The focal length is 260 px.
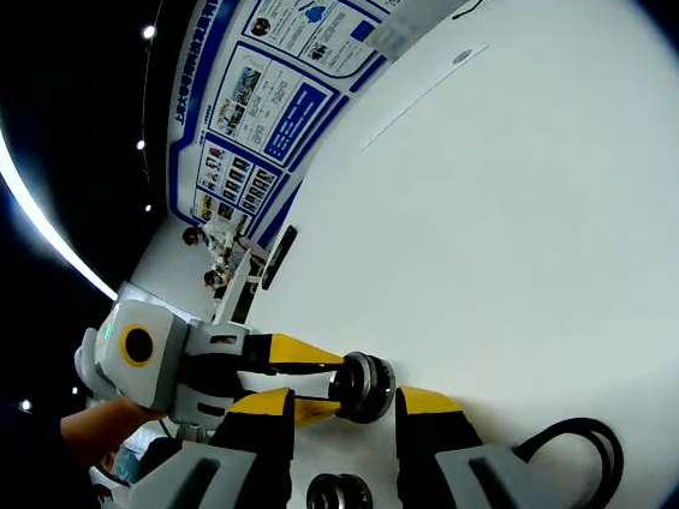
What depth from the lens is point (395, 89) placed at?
1.535ft

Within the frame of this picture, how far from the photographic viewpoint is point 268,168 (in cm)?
270.3

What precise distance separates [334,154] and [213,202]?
3297 millimetres

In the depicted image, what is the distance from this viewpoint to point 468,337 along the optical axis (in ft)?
0.34

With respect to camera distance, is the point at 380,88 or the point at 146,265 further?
the point at 146,265

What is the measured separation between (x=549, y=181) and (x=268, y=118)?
2.56 meters

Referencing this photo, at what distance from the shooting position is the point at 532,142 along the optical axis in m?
0.11

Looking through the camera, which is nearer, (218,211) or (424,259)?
(424,259)

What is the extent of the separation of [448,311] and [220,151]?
3.12m

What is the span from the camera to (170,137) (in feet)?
8.09

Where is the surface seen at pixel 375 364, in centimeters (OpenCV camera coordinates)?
(2.0, 6.1, 13.1)

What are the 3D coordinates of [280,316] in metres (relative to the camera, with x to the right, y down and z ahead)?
(-0.091, 0.095, 0.378)

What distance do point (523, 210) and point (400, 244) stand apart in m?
0.10

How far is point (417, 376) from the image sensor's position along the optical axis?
118 millimetres

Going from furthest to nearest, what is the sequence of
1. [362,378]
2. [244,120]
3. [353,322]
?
[244,120], [353,322], [362,378]

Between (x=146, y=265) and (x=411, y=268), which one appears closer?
(x=411, y=268)

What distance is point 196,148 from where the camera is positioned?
2.57 metres

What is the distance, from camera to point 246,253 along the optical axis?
2.08 meters

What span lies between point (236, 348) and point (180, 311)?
4.31m

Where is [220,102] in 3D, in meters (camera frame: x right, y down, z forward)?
(-1.197, -1.552, 2.037)

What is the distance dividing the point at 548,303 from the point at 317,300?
0.23m

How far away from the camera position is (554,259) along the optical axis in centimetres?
8.0

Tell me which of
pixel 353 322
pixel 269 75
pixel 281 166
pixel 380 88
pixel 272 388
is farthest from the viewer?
pixel 281 166
